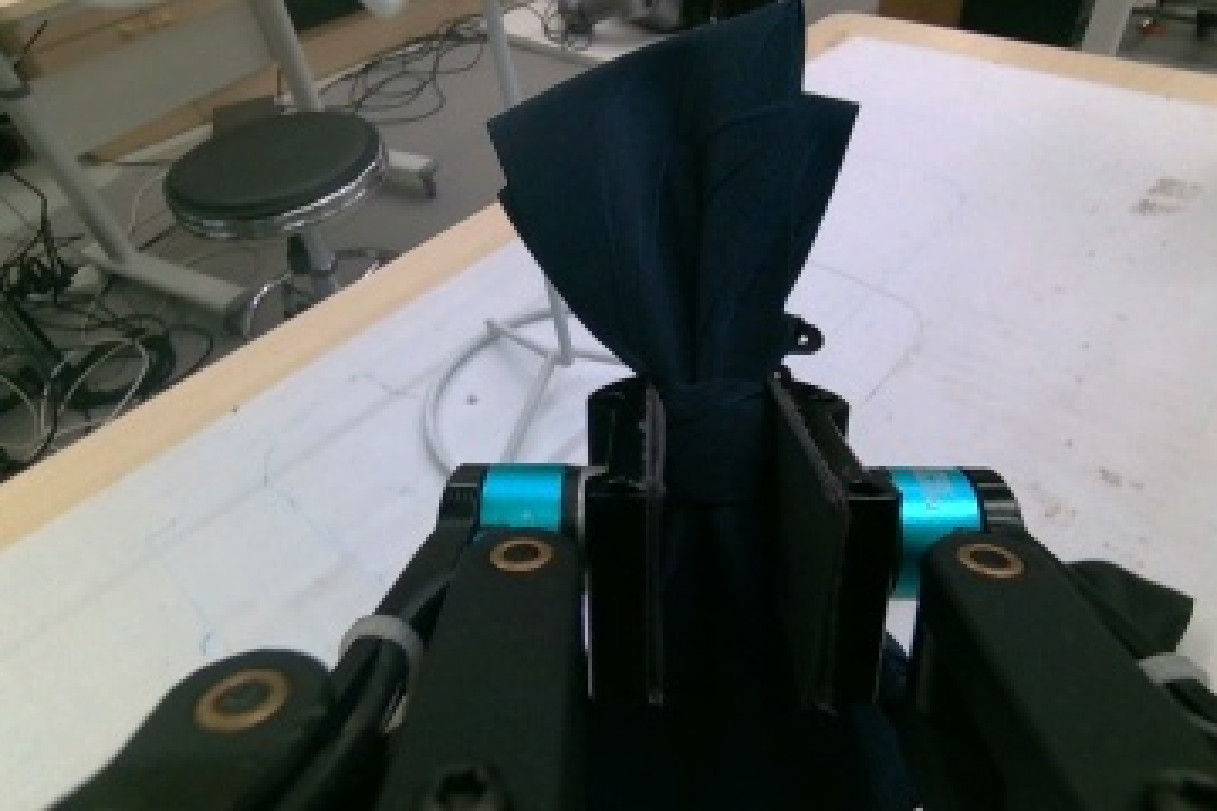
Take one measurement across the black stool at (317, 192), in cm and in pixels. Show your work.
Actual span ≈ 25.0 cm
Endpoints: (224, 239), (384, 159)
Apparent span = √((384 - 224)² + (239 - 159)²) = 179 px
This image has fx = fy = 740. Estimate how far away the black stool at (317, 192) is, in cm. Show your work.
Distance from the camera = focal length × actual span / apparent span = 740 × 25.0 / 179 = 103.4 cm
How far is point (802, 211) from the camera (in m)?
0.09
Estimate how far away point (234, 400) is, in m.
0.40
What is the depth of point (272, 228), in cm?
100.6
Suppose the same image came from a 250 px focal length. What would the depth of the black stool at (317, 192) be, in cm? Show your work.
Distance from the camera = focal length × actual span / apparent span = 250 × 25.0 / 179 = 34.9 cm
